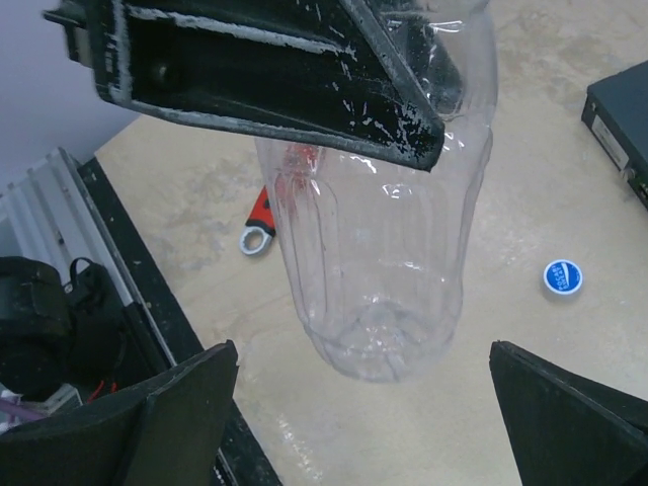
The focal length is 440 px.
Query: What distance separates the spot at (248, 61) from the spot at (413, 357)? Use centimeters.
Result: 29.6 cm
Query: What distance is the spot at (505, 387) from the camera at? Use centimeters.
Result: 12.6 cm
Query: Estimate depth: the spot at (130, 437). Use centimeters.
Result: 8.3 cm
